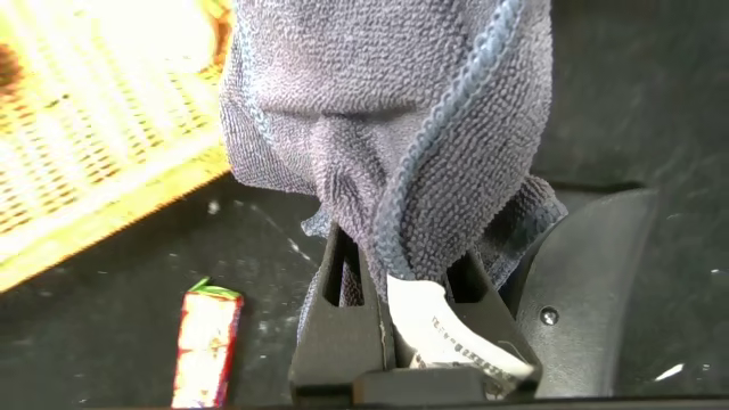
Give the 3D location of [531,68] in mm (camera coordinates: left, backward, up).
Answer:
(-29, -62, 23)

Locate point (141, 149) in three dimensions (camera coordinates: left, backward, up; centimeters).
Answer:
(13.2, -22.3, 3.3)

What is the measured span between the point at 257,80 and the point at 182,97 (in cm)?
16.2

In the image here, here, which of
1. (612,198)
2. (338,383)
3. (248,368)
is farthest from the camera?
(248,368)

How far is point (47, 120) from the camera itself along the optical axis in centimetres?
22.0

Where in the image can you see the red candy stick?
[207,349]

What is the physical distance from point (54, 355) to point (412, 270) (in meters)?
0.264

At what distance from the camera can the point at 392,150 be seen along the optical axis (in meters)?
0.072

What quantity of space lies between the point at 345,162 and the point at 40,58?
0.250 metres

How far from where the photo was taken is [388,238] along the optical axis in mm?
70

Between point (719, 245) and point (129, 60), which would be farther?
point (719, 245)

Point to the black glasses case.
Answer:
(587, 284)

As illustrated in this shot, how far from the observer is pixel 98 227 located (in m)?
0.203

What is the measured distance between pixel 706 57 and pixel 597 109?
84 millimetres

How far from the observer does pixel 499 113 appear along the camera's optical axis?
0.063m

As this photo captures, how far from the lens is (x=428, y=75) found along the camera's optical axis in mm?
64

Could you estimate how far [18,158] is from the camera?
219 mm

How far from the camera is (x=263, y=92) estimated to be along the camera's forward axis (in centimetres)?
9.0

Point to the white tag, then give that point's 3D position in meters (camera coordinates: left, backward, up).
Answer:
(449, 330), at (-0.017, -0.068, -0.024)

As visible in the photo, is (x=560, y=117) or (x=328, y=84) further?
(x=560, y=117)
